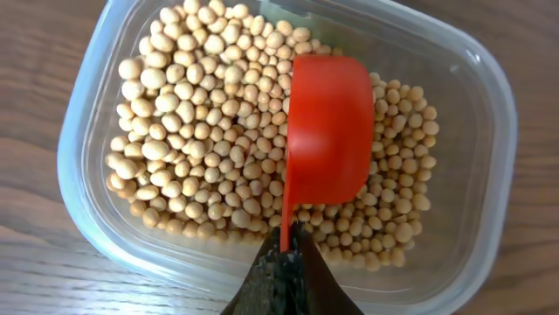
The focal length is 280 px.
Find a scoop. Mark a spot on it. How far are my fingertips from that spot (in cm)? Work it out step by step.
Where the fingertips would meet: at (276, 260), depth ≈ 9.5 cm
Scoop: at (333, 101), depth ≈ 9.8 cm
Ahead = object depth − fingertip depth = 9.8 − 9.5 = 0.3 cm
Right of the fingertips ≈ 2.0 cm
Down from the fingertips ≈ -5.3 cm
Distance = √(ahead² + right² + down²) = √(0.3² + 2.0² + (-5.3)²) = 5.7 cm
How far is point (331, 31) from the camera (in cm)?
11.9
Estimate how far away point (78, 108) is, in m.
0.09
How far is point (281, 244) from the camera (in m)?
0.08
